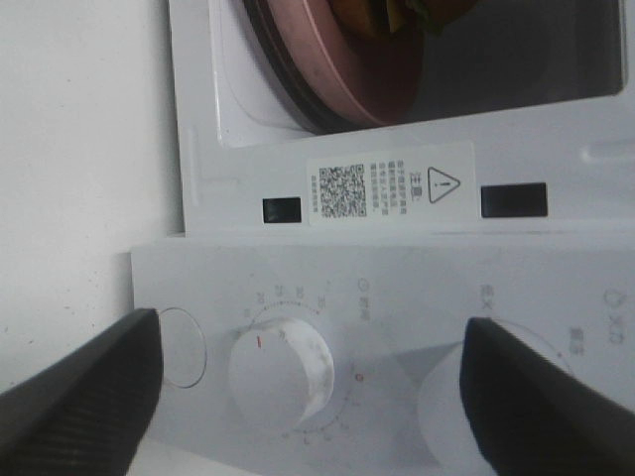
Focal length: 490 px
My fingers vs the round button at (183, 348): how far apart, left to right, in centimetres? 5.9 centimeters left
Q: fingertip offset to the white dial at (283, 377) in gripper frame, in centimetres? 1.1 centimeters left, 4.2 centimeters down, 4.3 centimeters forward
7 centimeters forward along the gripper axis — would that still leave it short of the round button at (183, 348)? yes
